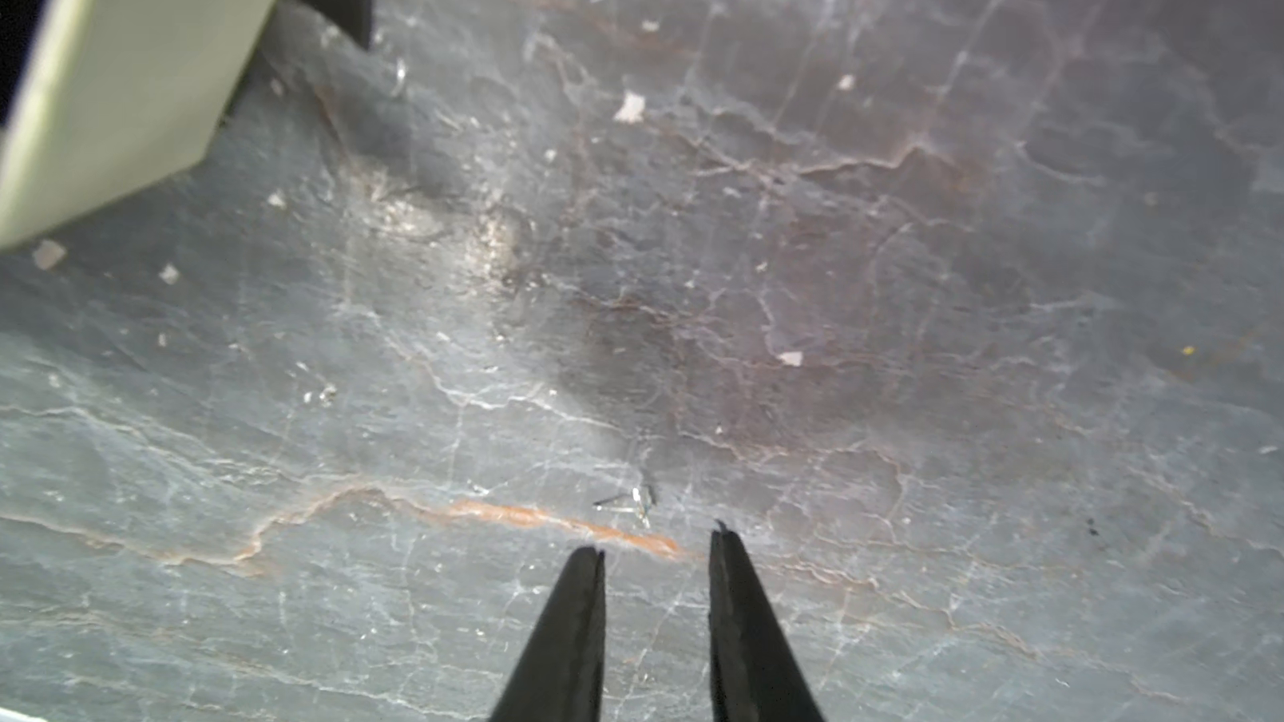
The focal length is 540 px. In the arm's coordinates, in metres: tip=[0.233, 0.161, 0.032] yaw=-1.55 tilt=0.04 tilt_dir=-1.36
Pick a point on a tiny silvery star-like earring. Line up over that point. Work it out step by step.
Tiny silvery star-like earring: pixel (634, 501)
Going straight down, the gripper lands at: (647, 482)
Error right in the image ≈ -0.003 m
Error up in the image ≈ -0.005 m
Image right, in the arm's axes = (cos(yaw), sin(yaw)) = (cos(-1.55), sin(-1.55)) = (0.021, -1.000)
Image up, in the arm's axes = (-sin(yaw), cos(yaw)) = (1.000, 0.021)
Move = error right · image right + error up · image up = -0.003 · (0.021, -1.000) + (-0.005) · (1.000, 0.021) = (-0.005, 0.003) m
Goal = tip + move = (0.233, 0.161) + (-0.005, 0.003) = (0.228, 0.164) m
Distance to move = √((-0.005)² + 0.003²) = 0.006 m
Already lined up (within 0.02 m)? 0.006 < 0.02, so yes
